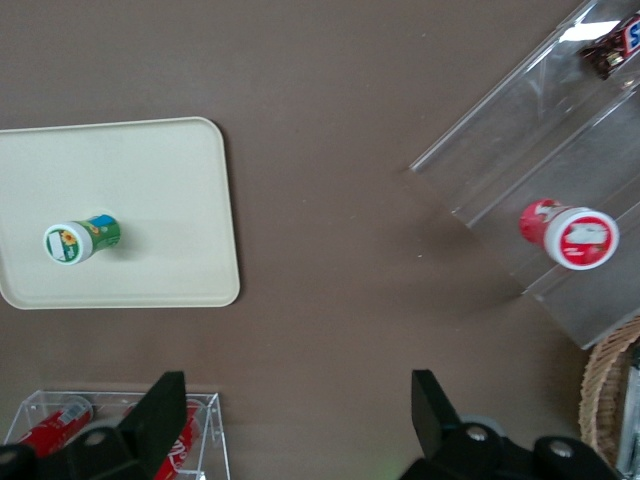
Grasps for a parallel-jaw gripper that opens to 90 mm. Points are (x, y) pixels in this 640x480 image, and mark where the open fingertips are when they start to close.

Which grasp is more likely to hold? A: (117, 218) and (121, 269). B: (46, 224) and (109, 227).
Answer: B

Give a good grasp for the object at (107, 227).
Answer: [[67, 212], [92, 265]]

